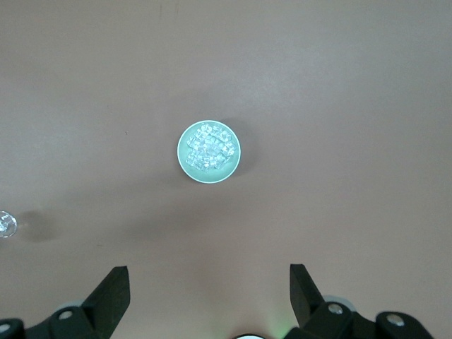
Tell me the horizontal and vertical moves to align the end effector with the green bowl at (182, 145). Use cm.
left: 8.2 centimetres / up: 6.3 centimetres
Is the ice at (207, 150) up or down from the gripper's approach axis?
up
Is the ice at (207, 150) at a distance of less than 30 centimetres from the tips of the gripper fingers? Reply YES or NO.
NO
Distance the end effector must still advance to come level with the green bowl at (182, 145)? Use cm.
roughly 43.6 centimetres
